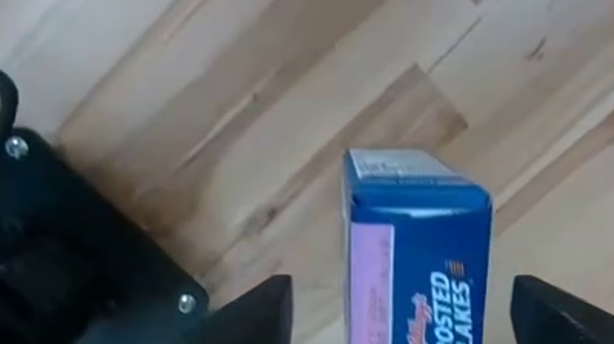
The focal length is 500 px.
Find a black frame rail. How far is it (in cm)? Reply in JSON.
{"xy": [51, 240], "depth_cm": 23.6}
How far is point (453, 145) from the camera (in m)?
0.263
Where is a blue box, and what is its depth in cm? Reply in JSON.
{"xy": [417, 284], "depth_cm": 14.6}
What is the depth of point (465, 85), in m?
0.256
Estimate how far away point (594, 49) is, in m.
0.255
